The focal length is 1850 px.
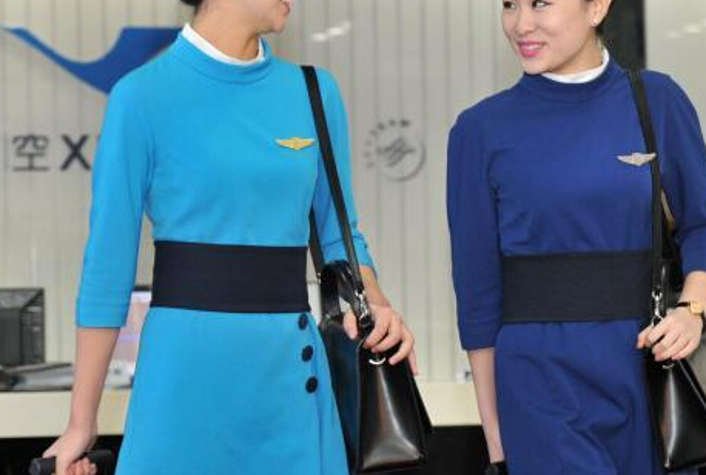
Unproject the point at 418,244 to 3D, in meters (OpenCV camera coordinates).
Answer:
(0.33, 0.04, 9.41)

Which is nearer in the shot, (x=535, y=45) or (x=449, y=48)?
(x=535, y=45)

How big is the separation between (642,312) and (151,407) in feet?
2.67

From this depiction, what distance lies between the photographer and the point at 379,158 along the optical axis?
30.7 feet

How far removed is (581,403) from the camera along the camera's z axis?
2.89 metres

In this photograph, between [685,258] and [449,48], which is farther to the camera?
[449,48]

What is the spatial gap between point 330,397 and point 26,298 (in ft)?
13.0

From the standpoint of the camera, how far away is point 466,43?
9.49m

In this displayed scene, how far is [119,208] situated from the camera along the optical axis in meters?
2.62

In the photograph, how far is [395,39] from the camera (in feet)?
30.8

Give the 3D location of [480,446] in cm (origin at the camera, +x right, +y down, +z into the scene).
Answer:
(40, 65, 580)

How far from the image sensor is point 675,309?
9.55ft

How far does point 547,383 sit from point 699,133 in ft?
1.67

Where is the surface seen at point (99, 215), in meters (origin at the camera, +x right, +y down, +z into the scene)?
(-0.36, -0.03, 2.62)

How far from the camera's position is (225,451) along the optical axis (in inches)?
104

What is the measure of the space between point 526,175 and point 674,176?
0.25 meters

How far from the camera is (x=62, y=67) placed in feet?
29.3

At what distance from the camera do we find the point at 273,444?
2657mm

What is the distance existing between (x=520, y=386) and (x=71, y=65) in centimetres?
632

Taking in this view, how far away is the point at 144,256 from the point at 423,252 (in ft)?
4.65
